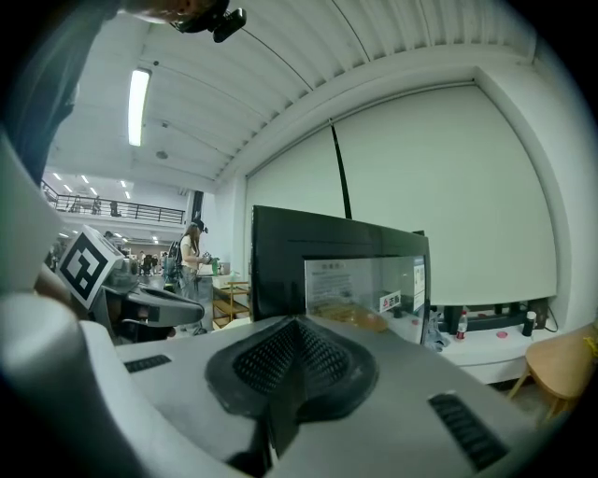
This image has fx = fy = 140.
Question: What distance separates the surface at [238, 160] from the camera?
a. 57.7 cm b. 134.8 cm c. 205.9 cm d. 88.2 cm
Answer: c.

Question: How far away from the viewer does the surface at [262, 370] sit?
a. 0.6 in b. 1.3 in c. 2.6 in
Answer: c.

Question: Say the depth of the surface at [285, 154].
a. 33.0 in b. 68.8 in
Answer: b.

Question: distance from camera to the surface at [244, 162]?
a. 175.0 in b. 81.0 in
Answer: b.

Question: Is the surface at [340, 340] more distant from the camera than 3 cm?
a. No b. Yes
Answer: b.

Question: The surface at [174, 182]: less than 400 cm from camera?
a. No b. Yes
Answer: b.

